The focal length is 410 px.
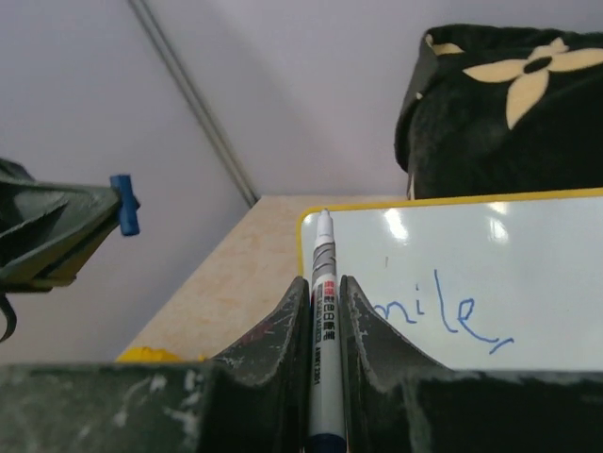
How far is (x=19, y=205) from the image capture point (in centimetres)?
27.4

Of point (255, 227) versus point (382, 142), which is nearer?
point (382, 142)

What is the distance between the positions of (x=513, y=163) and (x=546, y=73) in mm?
115

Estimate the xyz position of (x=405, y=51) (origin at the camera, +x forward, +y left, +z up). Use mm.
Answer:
(646, -169, 283)

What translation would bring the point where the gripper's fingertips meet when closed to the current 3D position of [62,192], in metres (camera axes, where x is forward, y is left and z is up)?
(0.120, 0.159, 0.043)

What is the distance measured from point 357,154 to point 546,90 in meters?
0.433

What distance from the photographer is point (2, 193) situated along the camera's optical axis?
276mm

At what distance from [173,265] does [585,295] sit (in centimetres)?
81.3

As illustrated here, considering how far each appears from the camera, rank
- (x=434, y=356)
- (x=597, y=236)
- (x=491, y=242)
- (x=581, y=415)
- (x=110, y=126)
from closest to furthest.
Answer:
(x=581, y=415)
(x=597, y=236)
(x=491, y=242)
(x=434, y=356)
(x=110, y=126)

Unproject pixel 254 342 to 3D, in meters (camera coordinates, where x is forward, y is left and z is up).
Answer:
(0.086, 0.010, -0.024)

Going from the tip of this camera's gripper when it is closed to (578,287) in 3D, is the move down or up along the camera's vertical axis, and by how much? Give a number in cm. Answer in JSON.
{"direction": "down", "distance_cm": 2.5}

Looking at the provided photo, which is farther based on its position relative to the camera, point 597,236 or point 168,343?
point 168,343

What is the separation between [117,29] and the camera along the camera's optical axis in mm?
817

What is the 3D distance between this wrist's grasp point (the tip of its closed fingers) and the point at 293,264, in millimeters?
639

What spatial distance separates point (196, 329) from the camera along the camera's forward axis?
0.755m

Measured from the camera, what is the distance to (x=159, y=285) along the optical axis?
2.979 feet

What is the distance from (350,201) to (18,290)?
0.678 m

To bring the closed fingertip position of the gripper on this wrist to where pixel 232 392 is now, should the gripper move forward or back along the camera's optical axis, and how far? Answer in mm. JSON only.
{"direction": "back", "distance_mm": 113}

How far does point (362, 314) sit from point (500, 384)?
7.0cm

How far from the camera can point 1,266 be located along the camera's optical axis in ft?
0.847

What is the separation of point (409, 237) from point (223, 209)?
2.377 ft

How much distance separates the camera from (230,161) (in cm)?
102.1

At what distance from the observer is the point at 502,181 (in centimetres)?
44.3

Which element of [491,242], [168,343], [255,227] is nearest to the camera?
[491,242]

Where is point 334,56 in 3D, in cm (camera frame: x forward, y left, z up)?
(71.4, -6.0, 29.9)

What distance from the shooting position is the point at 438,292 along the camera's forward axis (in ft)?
1.171

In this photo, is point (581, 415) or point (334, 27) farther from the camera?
point (334, 27)
